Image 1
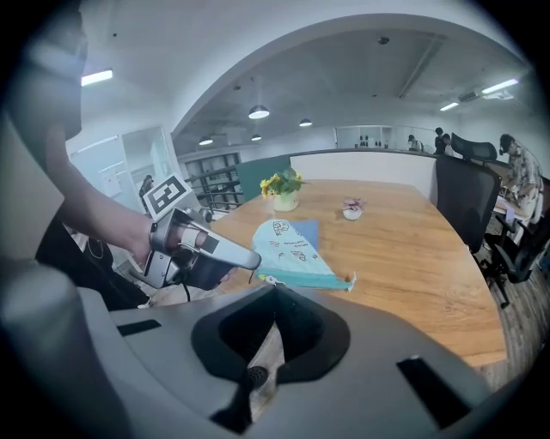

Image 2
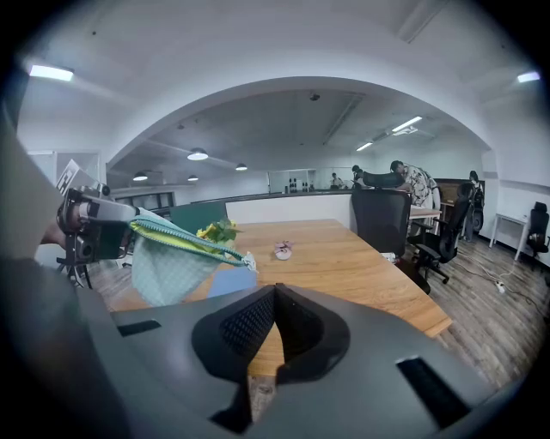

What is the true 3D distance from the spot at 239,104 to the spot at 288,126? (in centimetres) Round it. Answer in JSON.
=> {"result_cm": 168}
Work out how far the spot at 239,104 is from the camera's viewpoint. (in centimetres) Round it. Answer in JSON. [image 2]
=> {"result_cm": 225}
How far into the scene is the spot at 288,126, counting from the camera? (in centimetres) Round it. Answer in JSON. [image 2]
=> {"result_cm": 340}
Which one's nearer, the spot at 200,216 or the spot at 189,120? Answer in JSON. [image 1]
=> {"result": "spot at 200,216"}
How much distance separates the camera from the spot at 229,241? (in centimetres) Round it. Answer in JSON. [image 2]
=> {"result_cm": 57}
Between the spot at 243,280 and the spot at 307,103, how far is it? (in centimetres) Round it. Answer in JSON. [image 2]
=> {"result_cm": 376}
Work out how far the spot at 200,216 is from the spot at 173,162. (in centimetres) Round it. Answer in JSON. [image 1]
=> {"result_cm": 315}
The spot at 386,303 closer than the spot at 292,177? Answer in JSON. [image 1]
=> {"result": true}
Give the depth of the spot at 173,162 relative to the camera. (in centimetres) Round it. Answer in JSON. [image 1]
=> {"result_cm": 221}
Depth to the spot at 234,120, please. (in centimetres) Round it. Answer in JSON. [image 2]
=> {"result_cm": 274}
